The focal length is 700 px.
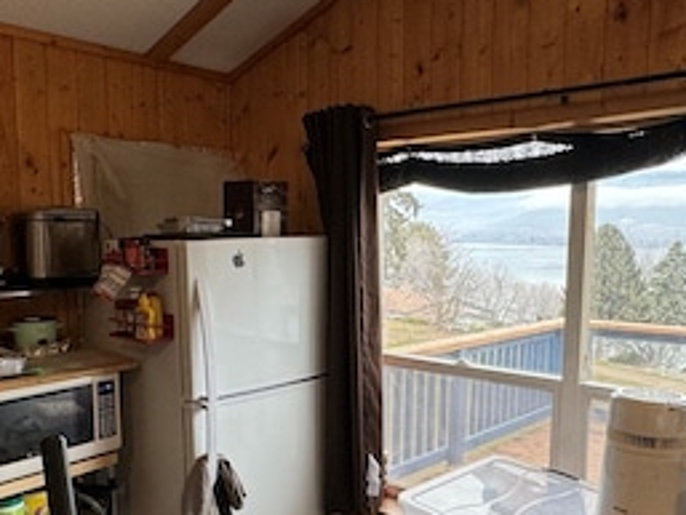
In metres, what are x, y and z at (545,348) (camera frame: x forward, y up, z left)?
(2.40, -0.32, -0.69)

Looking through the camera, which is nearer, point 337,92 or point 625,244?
point 625,244

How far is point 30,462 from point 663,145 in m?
2.00

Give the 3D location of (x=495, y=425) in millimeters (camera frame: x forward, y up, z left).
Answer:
(2568, -636, -561)

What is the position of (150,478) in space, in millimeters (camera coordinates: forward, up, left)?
(2302, -762, 657)

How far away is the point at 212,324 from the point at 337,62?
1147 mm

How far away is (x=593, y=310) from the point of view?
2.28m

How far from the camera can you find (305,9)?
2.78m

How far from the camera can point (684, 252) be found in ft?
6.86

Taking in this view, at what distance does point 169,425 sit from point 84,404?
28cm

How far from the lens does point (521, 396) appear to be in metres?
2.44

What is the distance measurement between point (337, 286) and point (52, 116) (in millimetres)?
1184

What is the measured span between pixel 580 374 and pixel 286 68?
164cm

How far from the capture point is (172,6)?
253cm

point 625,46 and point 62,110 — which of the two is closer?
point 625,46

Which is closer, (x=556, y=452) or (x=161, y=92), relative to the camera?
(x=556, y=452)

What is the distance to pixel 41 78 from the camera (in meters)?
2.49

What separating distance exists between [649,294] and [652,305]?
3cm

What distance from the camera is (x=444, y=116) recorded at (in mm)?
2428

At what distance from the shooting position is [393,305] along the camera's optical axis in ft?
9.29

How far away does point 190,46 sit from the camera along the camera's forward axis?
2810 mm
